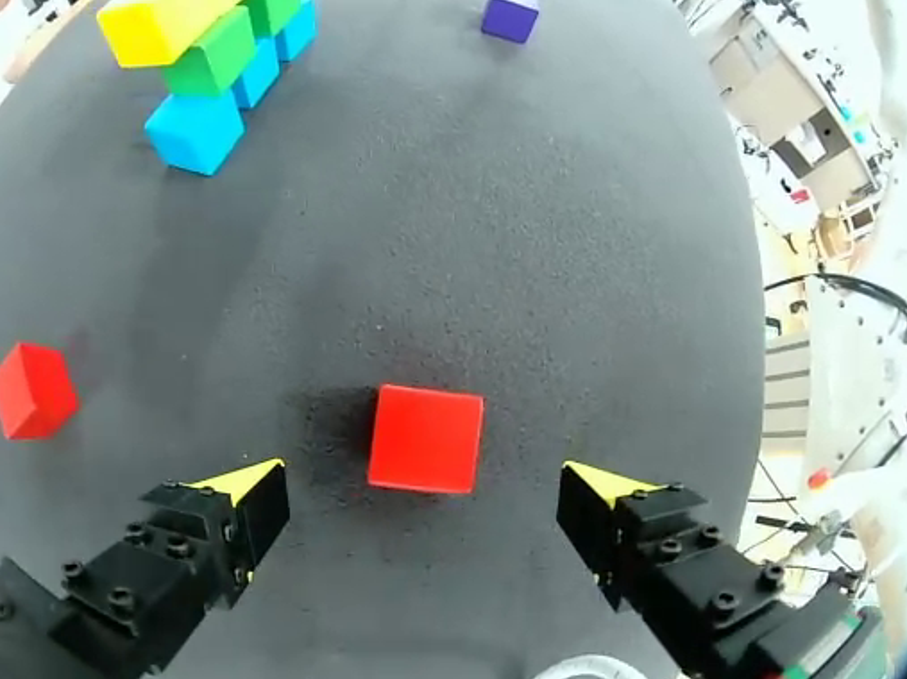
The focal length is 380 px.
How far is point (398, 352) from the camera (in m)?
0.136
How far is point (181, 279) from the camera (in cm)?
12.9
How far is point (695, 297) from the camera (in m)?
0.165
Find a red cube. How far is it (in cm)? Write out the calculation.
Position in the image: (426, 438)
Edges: (373, 434), (479, 447)
Apparent span = √((479 - 373)² + (447 - 434)²) = 107 px
Real span ≈ 3.1 cm
Depth = focal length × real span / apparent span = 380 × 3.1 / 107 = 11.0 cm
